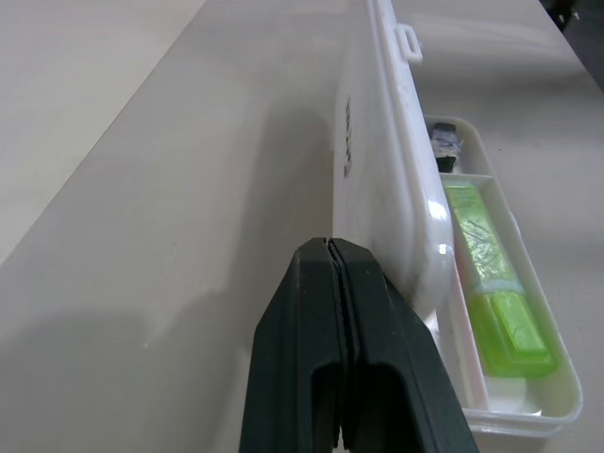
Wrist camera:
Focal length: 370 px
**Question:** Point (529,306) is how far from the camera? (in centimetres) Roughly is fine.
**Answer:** I'd estimate 15 cm.

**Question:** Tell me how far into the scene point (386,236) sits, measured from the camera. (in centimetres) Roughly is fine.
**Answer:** Around 9 cm.

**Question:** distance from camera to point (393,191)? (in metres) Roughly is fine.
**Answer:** 0.09 m, roughly.

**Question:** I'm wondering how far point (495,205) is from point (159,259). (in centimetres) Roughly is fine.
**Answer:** My estimate is 17 cm.

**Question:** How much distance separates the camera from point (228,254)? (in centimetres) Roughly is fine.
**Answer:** Looks like 17 cm.

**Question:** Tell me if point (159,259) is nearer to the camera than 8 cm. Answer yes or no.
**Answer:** No

